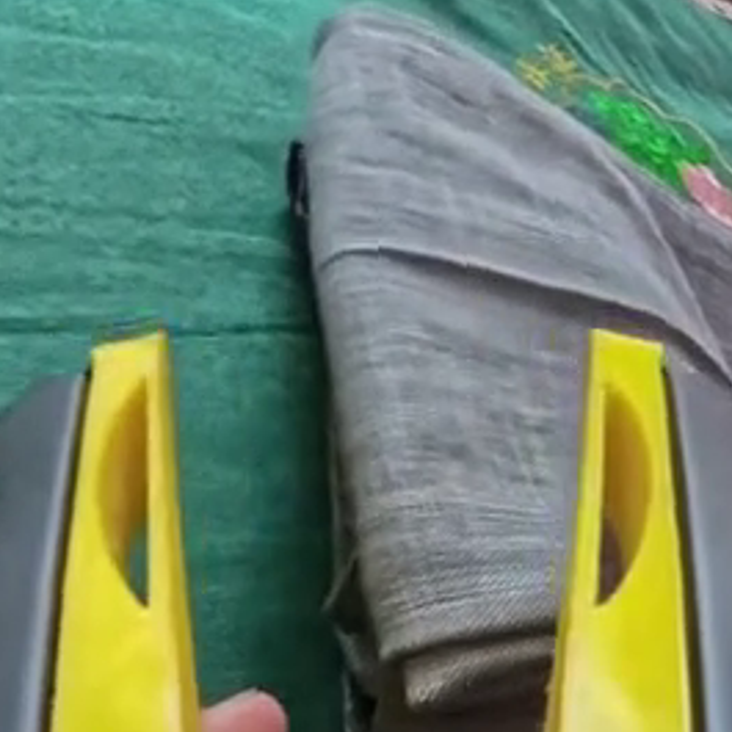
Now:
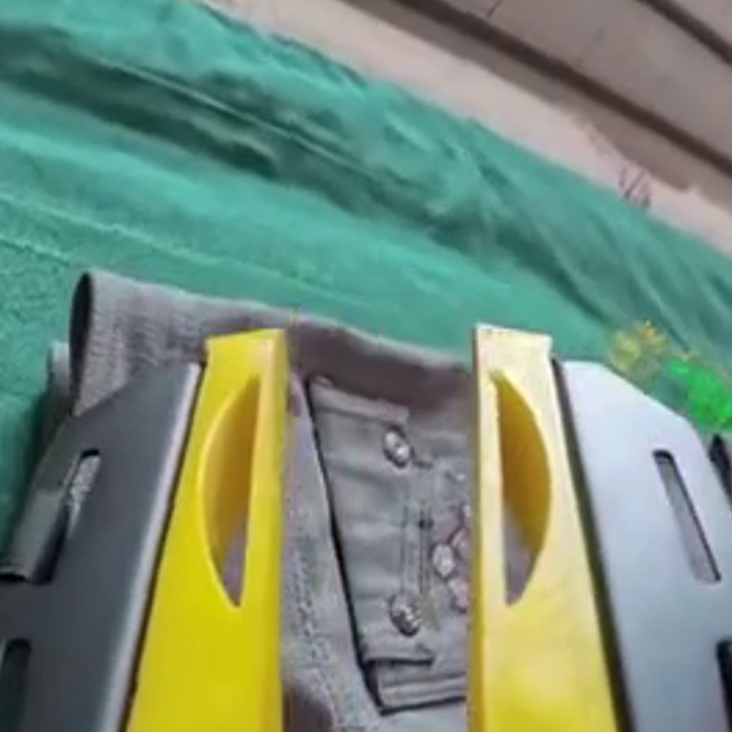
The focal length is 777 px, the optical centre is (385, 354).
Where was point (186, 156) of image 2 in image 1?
out of view
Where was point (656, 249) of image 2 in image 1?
out of view
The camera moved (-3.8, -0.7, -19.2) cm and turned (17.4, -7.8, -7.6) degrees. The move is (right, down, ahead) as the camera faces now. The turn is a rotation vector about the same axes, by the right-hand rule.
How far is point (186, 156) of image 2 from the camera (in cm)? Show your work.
Match in image 1: out of view, so can't triangulate
Depth ≈ 67.4 cm
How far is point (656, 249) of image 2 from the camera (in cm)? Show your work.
Match in image 1: out of view, so can't triangulate
Depth ≈ 103.9 cm
